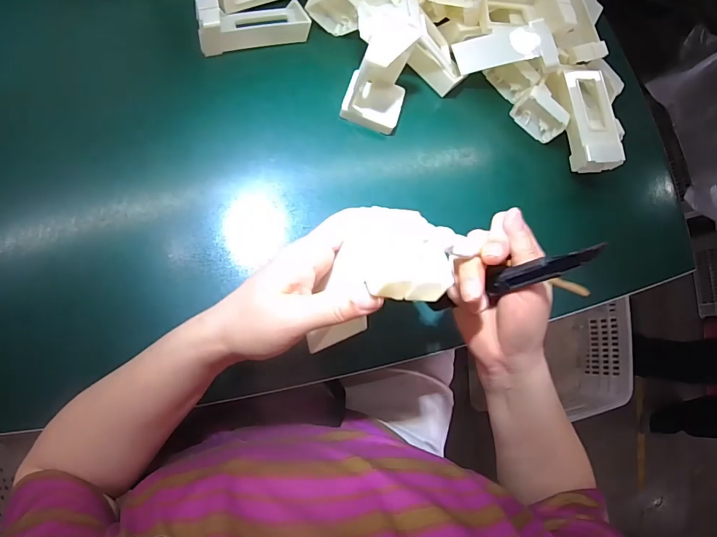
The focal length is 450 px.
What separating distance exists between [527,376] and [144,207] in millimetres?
345

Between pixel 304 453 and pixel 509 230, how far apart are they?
0.671 feet

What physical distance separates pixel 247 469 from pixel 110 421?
3.99 inches

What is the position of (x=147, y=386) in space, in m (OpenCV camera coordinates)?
(-0.138, 0.078, 0.265)

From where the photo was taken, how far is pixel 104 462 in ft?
0.84

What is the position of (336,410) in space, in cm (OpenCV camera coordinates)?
(-2.0, 14.2, 43.4)

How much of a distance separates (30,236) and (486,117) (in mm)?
476

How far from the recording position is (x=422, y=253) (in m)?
0.27

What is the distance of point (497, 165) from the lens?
445mm

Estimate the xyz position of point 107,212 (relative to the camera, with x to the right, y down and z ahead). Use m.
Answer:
(-0.220, -0.052, 0.350)

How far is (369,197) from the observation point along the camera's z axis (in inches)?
16.09

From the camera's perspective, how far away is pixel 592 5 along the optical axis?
51.6 centimetres

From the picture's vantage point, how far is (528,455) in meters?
0.34

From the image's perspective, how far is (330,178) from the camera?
40.5 centimetres

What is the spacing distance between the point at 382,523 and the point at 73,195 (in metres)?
0.37

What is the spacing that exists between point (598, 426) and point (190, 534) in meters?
1.62

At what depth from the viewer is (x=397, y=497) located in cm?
25.8

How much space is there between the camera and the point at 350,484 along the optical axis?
264 mm
